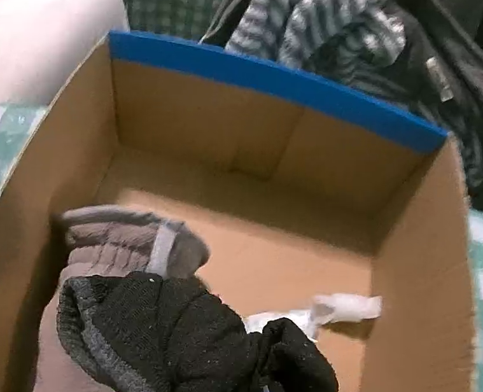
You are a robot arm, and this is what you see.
- does the open cardboard box @ (267,72) sit further than 400 mm away from the lens
- no
- What is the Euclidean distance between the open cardboard box @ (267,72) and the spot at (83,327)? I need it in millimeters. A rough figure will do.
- 174 mm
- Guess how far the spot at (471,50) is from the lens. I need it in millimeters. A rough figure will do.
- 422 mm
